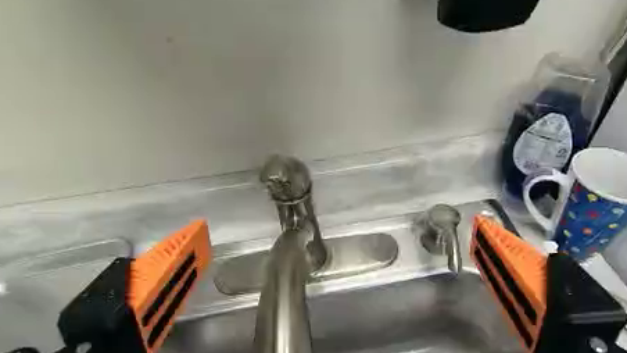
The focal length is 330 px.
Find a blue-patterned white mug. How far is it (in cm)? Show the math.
Location: (609, 185)
Opposite edges: (570, 166), (623, 230)
Apparent span = √((623 - 570)² + (230 - 166)²) = 83 px
Actual span ≈ 9.5 cm
Distance from the camera = focal length · actual span / apparent span = 330 · 9.5 / 83 = 37.8 cm
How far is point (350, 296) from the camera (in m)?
0.457
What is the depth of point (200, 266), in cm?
17.2
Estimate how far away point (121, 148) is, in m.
0.429
